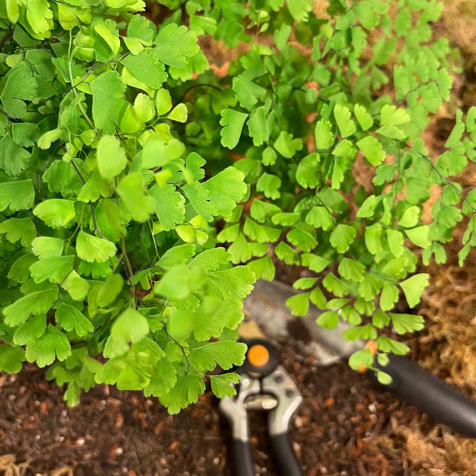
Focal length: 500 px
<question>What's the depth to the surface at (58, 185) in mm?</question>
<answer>About 229mm.</answer>
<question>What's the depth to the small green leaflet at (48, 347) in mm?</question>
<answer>About 232mm.</answer>
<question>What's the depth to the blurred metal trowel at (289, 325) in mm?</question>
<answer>About 418mm.</answer>
